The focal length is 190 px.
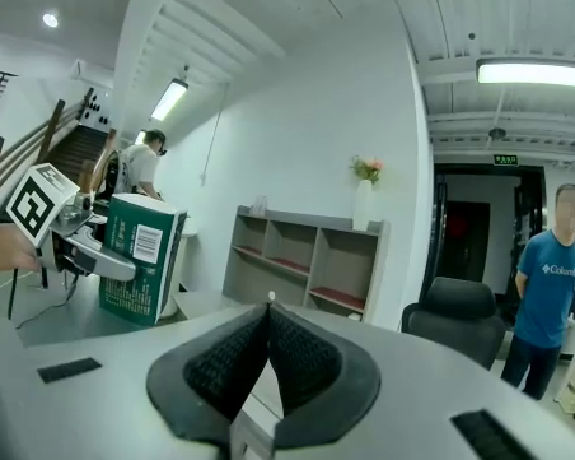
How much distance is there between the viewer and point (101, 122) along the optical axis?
9.671ft

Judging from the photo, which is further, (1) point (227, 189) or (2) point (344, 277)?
(1) point (227, 189)

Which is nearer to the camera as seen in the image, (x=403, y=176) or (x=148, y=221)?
(x=148, y=221)

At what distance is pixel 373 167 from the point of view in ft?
2.388

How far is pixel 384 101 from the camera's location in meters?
0.802

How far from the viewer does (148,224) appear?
0.181 m

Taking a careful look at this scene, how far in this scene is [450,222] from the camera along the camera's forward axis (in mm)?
3311

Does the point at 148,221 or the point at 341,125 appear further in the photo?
the point at 341,125

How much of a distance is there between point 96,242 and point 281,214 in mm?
1029

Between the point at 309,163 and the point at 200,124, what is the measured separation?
2.225m

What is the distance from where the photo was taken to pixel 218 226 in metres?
1.661

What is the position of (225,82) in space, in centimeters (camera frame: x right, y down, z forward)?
(-78.0, -191.0, 199.5)

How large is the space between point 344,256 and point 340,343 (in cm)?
85.2

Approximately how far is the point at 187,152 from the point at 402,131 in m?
2.805

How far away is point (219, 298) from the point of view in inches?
46.44

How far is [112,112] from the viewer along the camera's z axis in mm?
2309

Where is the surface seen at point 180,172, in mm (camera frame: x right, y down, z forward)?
(-1670, -875, 2633)
